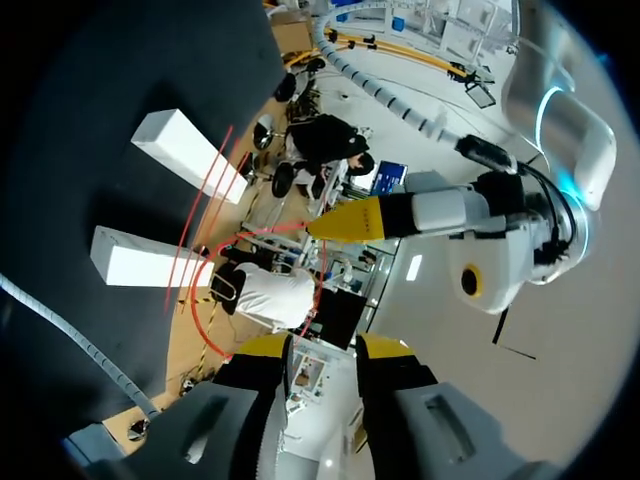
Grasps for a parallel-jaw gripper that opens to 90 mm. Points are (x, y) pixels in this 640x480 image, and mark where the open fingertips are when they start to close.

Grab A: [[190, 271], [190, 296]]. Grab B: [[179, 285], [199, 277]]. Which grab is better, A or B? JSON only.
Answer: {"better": "B", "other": "finger_hits_object"}

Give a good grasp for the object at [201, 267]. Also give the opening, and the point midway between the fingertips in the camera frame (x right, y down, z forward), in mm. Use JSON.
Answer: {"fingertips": [[179, 288], [199, 281]], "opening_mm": 61, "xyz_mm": [-278, 83, 365]}

